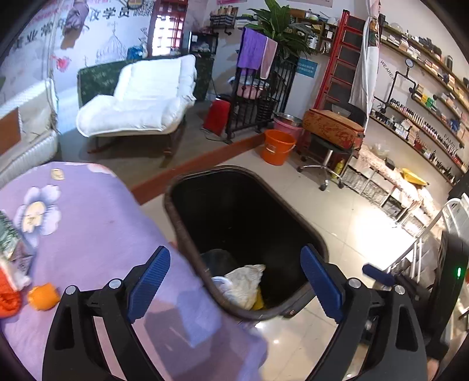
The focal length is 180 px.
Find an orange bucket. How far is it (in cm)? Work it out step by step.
Location: (279, 143)
Endpoints: (264, 144), (290, 151)
Span in the image = sqrt((290 - 264)**2 + (151 - 144)**2) = 27 px
Physical span ~ 24.2 cm
Distance = focal length * physical span / span in the image = 180 * 24.2 / 27 = 161.3 cm
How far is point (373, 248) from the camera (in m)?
1.037
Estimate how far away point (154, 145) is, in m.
1.263
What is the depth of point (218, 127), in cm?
155.0
